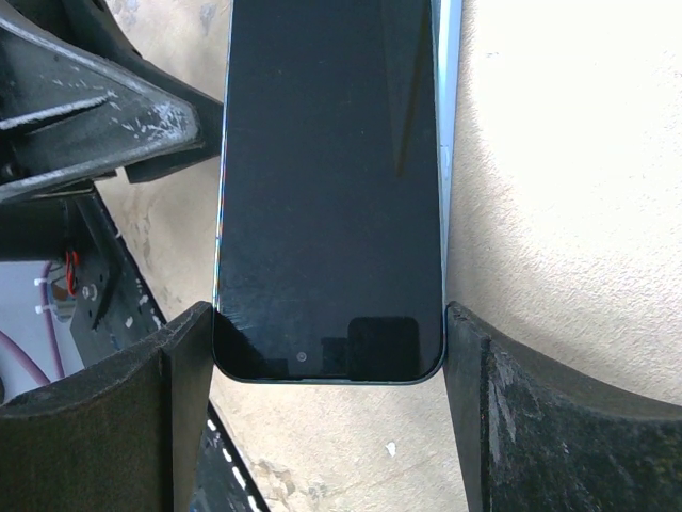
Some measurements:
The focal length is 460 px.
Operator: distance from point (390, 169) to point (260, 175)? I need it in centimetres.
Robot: 4.1 centimeters
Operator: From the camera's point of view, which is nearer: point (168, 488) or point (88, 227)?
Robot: Point (168, 488)
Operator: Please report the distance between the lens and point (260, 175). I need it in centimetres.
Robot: 14.6 centimeters
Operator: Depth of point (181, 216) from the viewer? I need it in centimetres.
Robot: 29.6 centimeters
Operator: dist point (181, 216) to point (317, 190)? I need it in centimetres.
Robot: 17.9 centimeters
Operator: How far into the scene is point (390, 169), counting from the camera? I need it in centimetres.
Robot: 14.3 centimeters
